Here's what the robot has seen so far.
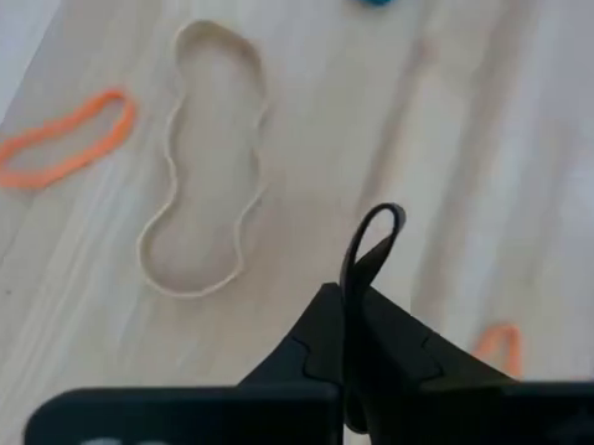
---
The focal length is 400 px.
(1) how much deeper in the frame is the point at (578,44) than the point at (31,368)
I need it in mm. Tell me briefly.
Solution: 73 mm more distance.
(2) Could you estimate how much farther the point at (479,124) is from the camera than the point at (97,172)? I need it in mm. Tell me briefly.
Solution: Around 41 mm, I think.
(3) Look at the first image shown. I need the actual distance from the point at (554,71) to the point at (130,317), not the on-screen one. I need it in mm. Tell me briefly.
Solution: I'd say 300 mm.
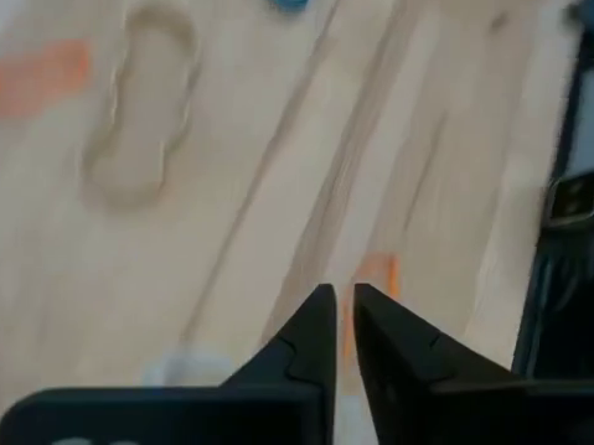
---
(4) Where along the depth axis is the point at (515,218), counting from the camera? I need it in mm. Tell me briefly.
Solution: It's 324 mm away.
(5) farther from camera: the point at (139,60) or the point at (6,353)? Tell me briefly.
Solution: the point at (139,60)
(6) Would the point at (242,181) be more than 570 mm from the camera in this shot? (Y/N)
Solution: N
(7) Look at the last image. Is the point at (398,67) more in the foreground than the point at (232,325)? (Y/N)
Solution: N
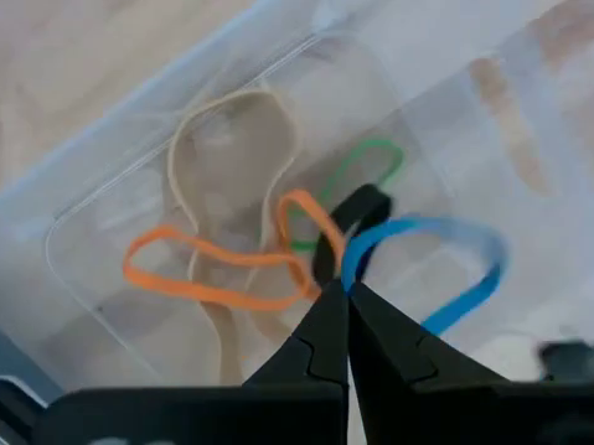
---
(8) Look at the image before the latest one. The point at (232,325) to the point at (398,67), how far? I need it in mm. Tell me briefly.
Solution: Estimated: 243 mm.
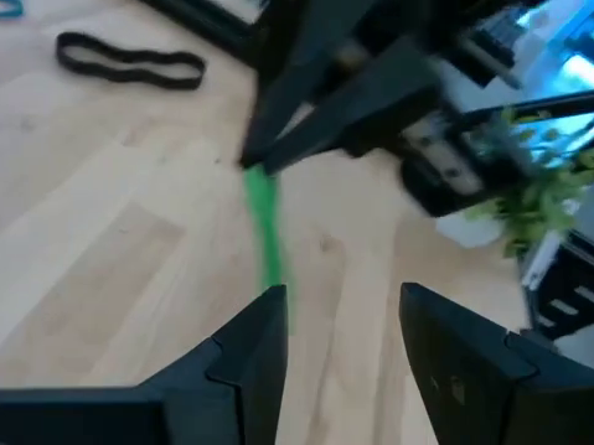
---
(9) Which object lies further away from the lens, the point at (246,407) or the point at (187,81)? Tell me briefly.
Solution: Looks like the point at (187,81).
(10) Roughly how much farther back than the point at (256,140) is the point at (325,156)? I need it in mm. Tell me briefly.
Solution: Around 347 mm, I think.
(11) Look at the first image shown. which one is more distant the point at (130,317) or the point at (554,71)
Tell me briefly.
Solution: The more distant is the point at (554,71).
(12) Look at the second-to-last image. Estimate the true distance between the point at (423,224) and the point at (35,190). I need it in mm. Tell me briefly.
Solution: Close to 178 mm.
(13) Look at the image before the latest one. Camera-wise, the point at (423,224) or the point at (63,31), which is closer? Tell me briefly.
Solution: Closer: the point at (63,31)
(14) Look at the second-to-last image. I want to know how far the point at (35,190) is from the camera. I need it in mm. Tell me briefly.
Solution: It's roughly 174 mm from the lens.
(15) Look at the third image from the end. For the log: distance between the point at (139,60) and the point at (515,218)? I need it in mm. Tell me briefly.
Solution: Roughly 311 mm in a straight line.
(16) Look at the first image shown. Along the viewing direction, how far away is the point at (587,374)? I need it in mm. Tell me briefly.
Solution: Roughly 246 mm.
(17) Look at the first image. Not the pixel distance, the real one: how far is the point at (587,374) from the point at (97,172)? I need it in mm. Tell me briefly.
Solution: The distance is about 312 mm.
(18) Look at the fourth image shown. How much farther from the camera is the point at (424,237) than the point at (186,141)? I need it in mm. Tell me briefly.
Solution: Roughly 77 mm farther from the camera.
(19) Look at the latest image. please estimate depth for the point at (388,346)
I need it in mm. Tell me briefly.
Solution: 336 mm, roughly.
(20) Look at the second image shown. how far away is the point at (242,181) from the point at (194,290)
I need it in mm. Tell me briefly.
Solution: Around 80 mm, point to point.
